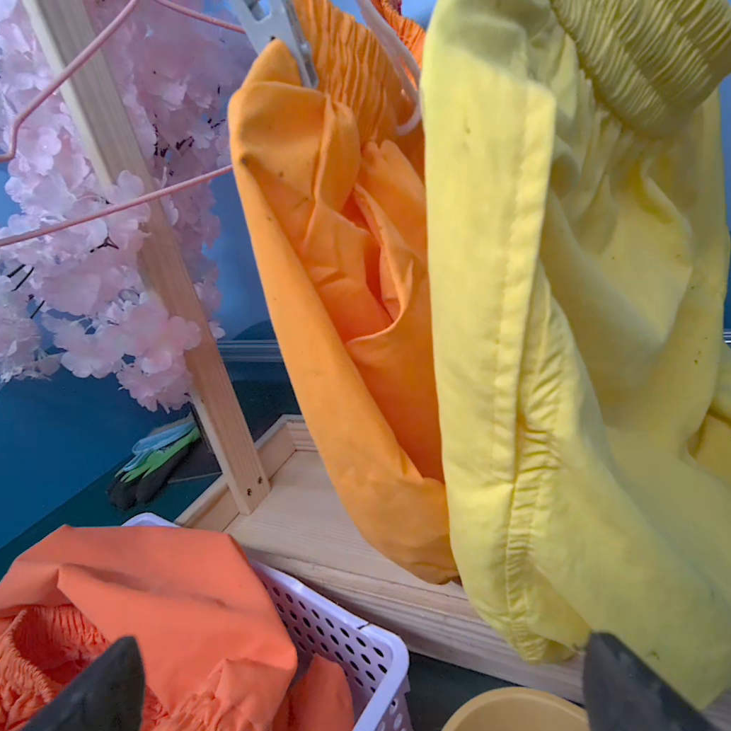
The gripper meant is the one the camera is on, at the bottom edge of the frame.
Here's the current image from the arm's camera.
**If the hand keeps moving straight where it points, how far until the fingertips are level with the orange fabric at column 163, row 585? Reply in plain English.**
Roughly 18.2 cm.

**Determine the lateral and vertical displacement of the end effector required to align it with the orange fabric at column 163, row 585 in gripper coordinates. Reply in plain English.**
It's 13.7 cm to the left and 17.1 cm down in the gripper's frame.

